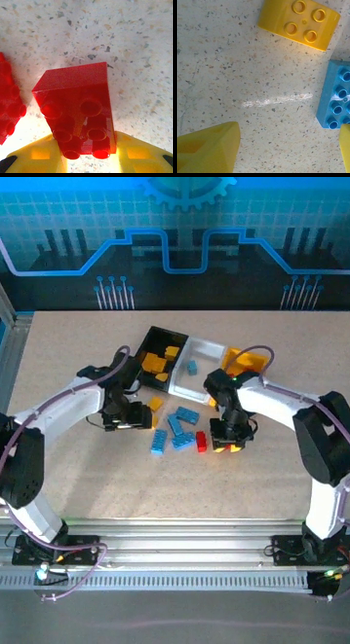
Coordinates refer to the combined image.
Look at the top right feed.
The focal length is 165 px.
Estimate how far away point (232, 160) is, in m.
0.08
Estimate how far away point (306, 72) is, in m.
0.15
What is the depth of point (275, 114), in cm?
16.4
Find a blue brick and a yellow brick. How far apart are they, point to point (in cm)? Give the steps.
Blue brick: pixel (342, 95), depth ~ 14.4 cm
Yellow brick: pixel (297, 17), depth ~ 11.8 cm
Gap in the image plane ~ 7.3 cm
Depth gap = 14.4 - 11.8 = 2.6 cm
Straight-line distance = sqrt(gap in the image plane**2 + depth gap**2) = sqrt(7.3**2 + 2.6**2) = 7.7 cm
